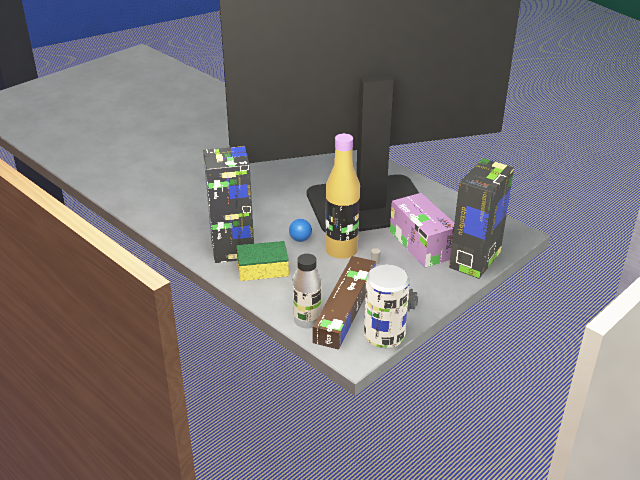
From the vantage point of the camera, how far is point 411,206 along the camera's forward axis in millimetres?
1508

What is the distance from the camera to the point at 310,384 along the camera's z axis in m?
2.482

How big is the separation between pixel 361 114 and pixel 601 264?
69.99 inches

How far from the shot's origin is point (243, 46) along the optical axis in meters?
1.382

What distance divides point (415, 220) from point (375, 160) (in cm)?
15.2

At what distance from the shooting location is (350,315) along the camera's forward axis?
4.366ft

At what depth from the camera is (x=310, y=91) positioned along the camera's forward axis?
1.461 m

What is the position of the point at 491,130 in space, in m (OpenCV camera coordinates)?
(0.333, -0.213, 1.606)

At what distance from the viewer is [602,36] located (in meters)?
4.698

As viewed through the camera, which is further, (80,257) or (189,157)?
(189,157)

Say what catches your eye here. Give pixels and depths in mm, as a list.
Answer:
- box (480, 217): 1382 mm
- sponge (262, 260): 1427 mm

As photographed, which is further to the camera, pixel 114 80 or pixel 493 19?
pixel 114 80

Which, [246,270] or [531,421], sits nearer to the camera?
[246,270]

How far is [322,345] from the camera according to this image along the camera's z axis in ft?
4.298

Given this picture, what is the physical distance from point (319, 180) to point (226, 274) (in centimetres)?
35.6

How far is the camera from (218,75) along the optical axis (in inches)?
167.61

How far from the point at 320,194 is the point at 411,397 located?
100.1 cm

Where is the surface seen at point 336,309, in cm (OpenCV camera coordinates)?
(2.6, 11.2, 132.7)
